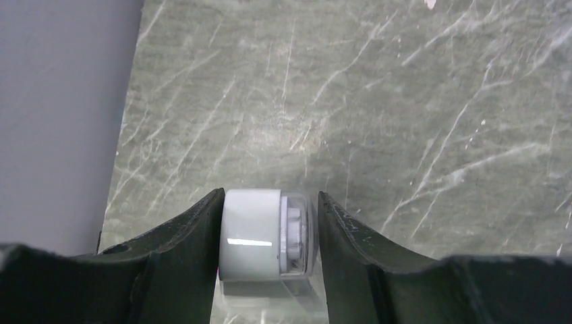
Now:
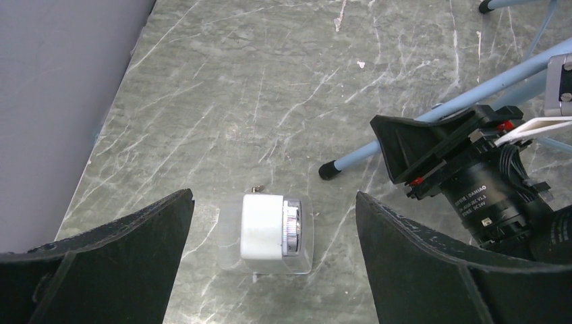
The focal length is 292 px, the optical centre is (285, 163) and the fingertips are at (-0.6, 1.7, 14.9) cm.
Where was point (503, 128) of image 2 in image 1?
out of view
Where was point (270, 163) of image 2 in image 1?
[304, 150]
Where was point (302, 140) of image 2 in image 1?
[342, 120]
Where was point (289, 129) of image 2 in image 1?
[326, 107]
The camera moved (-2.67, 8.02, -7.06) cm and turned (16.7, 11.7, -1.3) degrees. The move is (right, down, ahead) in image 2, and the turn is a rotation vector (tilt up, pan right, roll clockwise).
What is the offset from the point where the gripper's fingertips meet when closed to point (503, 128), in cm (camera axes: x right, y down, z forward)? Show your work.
Same point in image 1: out of view, so can't triangulate
Estimated depth ≈ 22.0 cm
Right of the camera ≈ 16.7 cm
Down from the camera ≈ -2.7 cm
Offset = (right, down, depth) - fingertips = (16.7, -2.7, 22.0) - (-0.6, 1.7, 14.9) = (17.3, -4.4, 7.1) cm
Between the fingers? no
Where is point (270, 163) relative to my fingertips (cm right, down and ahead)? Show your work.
Same point in image 1: (304, 150)
Lens distortion: small
With the camera's turn undone = (304, 150) rotated by (-16.7, -11.7, 1.3) degrees = (243, 237)
Shift in y = 237 - 163 = 74 px
Pixels from centre = 237 - 163 = 74 px
Depth = (focal length · move down - pixels from centre · move ahead) / shift = (292 · 8.02 - 74 · (-7.06)) / 74 = (2341.84 - (-522.44)) / 74 = 2864.28 / 74 = 38.7 cm
Right of the camera = (x - centre x) · depth / focal length = (270 - 285) · 38.7 / 292 = -2.0 cm
Down from the camera = (y - centre y) · depth / focal length = (163 - 163) · 38.7 / 292 = 0.0 cm
Offset = (right, down, depth) - fingertips = (-2.0, 0.0, 38.7) - (-0.6, 1.7, 14.9) = (-1.4, -1.7, 23.8) cm
Between the fingers? no
